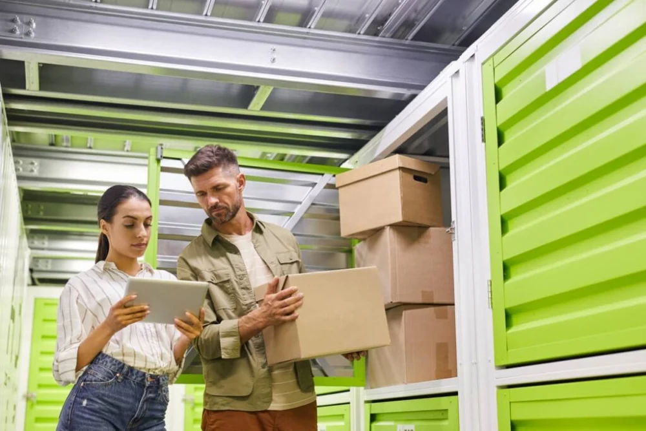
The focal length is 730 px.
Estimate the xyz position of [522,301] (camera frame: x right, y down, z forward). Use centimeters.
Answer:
(67, 29, 244)

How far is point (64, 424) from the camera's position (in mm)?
2398

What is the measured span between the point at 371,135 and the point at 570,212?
2.04 metres

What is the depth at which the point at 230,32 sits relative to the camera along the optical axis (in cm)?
330

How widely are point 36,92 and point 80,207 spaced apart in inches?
105

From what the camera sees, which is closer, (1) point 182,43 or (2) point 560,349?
(2) point 560,349

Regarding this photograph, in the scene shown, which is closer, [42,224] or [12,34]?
[12,34]

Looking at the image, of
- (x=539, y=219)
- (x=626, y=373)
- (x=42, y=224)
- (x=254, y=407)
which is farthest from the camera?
(x=42, y=224)

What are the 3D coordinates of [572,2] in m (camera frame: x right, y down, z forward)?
(0.77, -0.66, 2.24)

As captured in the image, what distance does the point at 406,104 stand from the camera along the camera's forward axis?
404 cm

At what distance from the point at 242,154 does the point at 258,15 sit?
1.80 meters

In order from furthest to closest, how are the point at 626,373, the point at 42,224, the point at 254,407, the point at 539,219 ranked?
the point at 42,224 → the point at 254,407 → the point at 539,219 → the point at 626,373

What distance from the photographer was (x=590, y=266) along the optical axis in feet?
6.92

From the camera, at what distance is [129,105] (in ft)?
12.6

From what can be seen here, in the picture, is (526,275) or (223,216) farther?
(223,216)

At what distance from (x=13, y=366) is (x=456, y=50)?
4556 mm

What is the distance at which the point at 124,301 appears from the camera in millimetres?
2373

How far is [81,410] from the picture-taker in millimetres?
2375

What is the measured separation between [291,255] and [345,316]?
18.3 inches

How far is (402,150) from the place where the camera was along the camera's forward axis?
166 inches

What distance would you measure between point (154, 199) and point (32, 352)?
17.4 feet

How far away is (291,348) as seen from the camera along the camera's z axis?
2.79 m

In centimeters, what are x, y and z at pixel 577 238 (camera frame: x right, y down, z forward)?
(77, 7, 220)
